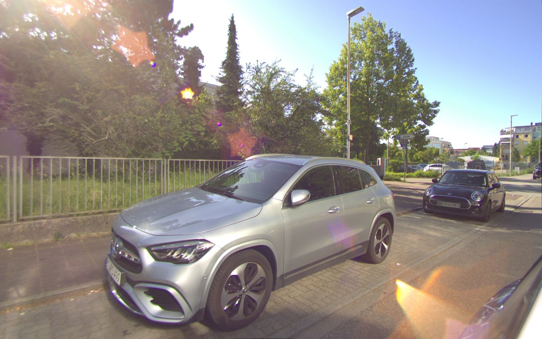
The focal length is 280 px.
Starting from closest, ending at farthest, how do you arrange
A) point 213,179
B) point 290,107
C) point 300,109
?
point 213,179, point 290,107, point 300,109

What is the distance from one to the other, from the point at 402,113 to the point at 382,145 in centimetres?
4831

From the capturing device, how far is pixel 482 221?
7900 mm

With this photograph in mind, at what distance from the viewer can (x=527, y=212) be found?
9.52 m

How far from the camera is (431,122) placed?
1108 inches

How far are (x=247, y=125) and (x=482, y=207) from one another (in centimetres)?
822

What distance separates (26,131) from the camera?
23.4 feet

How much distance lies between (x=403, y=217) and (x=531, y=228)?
2.89 meters

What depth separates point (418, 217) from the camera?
27.0 feet

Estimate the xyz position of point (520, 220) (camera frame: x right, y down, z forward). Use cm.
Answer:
(740, 151, 819)

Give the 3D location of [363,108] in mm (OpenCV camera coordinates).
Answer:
(8068, -4668, 23504)

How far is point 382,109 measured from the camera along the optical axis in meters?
22.4

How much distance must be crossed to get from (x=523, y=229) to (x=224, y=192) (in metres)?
7.86

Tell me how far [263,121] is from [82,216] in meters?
8.27

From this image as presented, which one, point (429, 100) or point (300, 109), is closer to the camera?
point (300, 109)

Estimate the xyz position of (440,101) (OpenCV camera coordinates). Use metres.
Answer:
(17.50, -6.31, 28.30)

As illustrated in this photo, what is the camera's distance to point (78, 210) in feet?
17.1

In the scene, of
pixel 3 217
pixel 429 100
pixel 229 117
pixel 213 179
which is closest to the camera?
pixel 213 179

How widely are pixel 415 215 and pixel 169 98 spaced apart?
8.39m

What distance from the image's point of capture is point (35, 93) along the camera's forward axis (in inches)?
285

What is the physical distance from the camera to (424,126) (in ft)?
92.0

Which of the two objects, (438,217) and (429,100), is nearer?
(438,217)

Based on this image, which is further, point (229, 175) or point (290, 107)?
point (290, 107)
